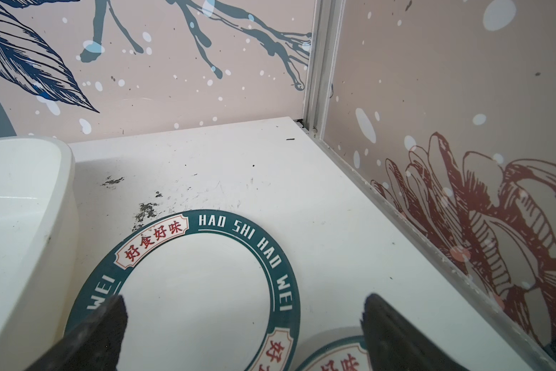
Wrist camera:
Which way must you shift to be aligned with the lettered plate at x=200, y=281: left or right?
left
